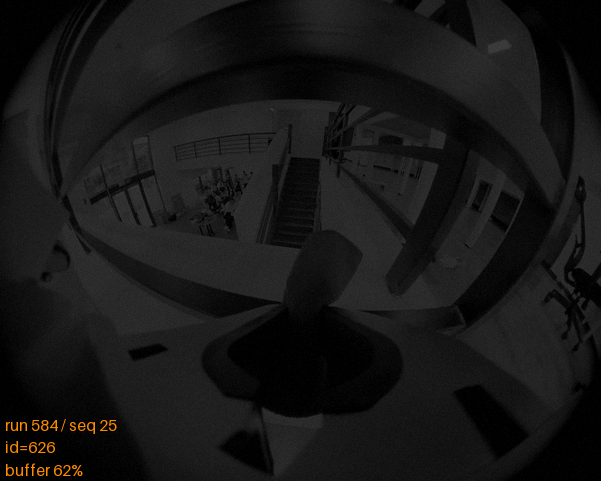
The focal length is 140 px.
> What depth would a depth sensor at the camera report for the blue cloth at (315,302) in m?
roughly 0.10 m
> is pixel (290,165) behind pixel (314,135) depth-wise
no
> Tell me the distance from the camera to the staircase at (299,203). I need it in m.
roughly 4.44 m
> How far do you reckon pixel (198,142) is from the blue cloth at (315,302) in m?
roughly 8.43 m
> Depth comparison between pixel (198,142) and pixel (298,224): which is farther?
pixel (198,142)
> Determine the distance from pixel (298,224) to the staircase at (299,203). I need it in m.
roughly 0.74 m
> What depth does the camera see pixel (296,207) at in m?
roughly 4.39 m
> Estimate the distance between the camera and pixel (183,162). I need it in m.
roughly 5.59 m
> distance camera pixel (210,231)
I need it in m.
roughly 4.98 m
